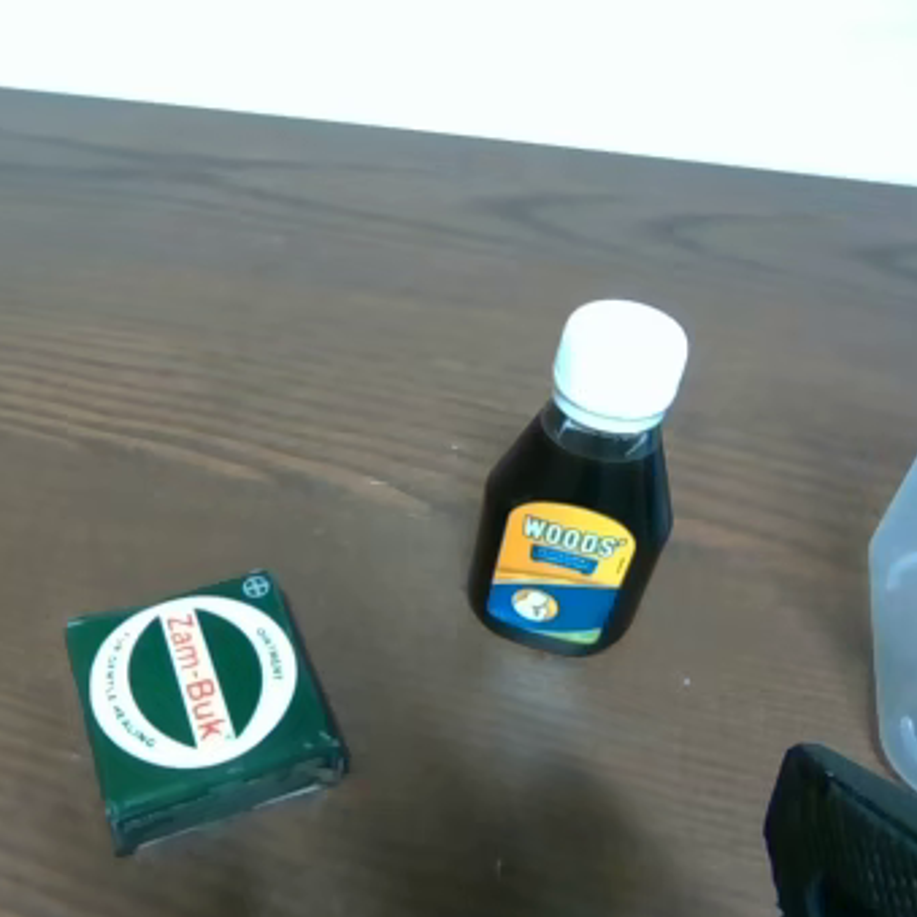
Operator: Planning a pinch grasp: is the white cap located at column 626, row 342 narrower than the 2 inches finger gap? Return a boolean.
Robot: True
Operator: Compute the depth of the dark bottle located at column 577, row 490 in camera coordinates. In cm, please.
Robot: The dark bottle located at column 577, row 490 sits about 23.6 centimetres away.
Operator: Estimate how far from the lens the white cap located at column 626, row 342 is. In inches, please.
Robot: Depth: 8.5 inches.
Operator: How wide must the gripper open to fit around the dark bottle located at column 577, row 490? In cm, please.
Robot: Looks like 4.4 centimetres.
